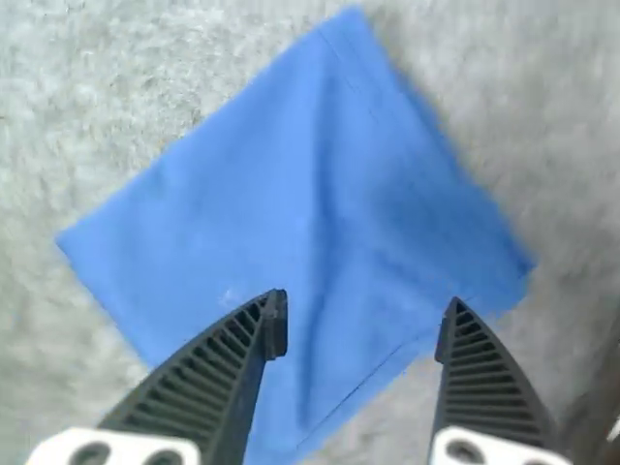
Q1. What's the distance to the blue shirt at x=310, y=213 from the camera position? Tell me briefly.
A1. 212 mm or so.

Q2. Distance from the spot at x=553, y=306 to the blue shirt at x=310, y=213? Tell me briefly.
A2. About 123 mm apart.

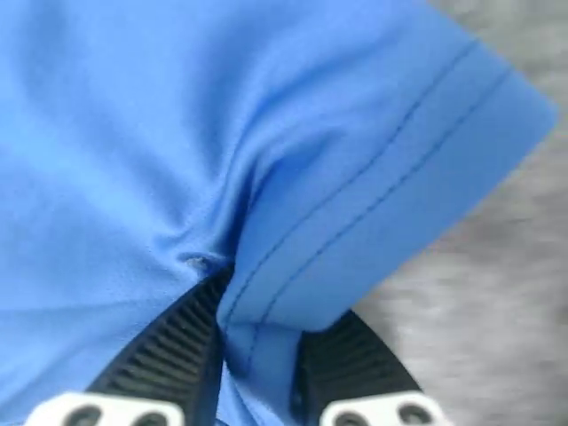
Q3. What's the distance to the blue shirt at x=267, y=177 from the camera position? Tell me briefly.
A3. 111 mm or so.

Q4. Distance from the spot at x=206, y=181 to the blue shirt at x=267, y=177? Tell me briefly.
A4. About 19 mm apart.

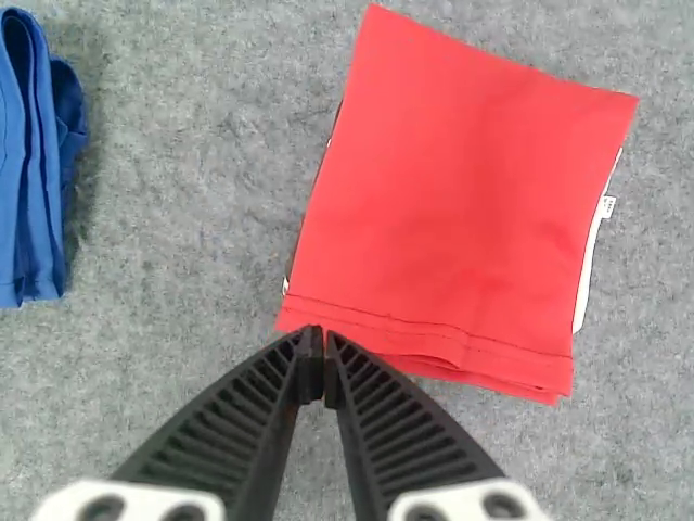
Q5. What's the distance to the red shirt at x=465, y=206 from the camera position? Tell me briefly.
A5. 252 mm or so.

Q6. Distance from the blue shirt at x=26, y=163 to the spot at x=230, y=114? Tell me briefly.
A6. About 109 mm apart.

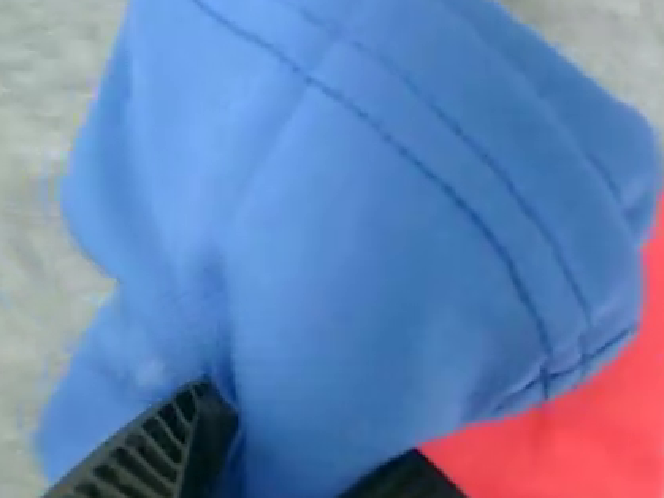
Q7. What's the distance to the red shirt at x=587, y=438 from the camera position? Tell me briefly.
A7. 223 mm or so.

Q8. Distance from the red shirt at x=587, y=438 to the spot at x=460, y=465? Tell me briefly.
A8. About 40 mm apart.

